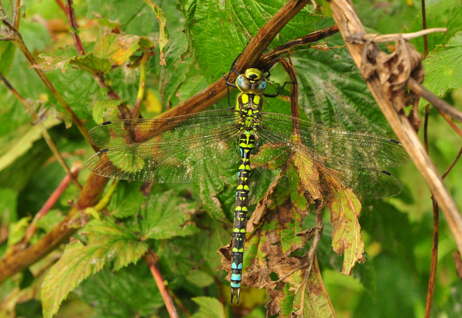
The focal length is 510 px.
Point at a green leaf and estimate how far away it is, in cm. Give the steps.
Location: (98, 56)
Endpoints: (36, 66), (138, 45)
Size in pixels = sqrt((138 - 36)^2 + (66 - 45)^2) = 104 px
Physical size: about 3.3 cm
Distance from the camera = focal length * physical size / size in pixels = 510 * 3.3 / 104 = 16.2 cm
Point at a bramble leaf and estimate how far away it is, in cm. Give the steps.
Location: (337, 92)
Endpoints: (300, 51), (376, 134)
Size in pixels = sqrt((376 - 300)^2 + (134 - 51)^2) = 113 px
Physical size: about 3.8 cm
Distance from the camera = focal length * physical size / size in pixels = 510 * 3.8 / 113 = 17.2 cm
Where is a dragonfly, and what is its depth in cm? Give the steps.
Location: (246, 153)
Endpoints: (89, 140), (405, 162)
Size in pixels = sqrt((405 - 89)^2 + (162 - 140)^2) = 317 px
Physical size: about 10.2 cm
Distance from the camera = focal length * physical size / size in pixels = 510 * 10.2 / 317 = 16.4 cm
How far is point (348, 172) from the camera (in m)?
0.159
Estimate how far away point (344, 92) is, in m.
0.171
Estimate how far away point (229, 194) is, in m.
0.166
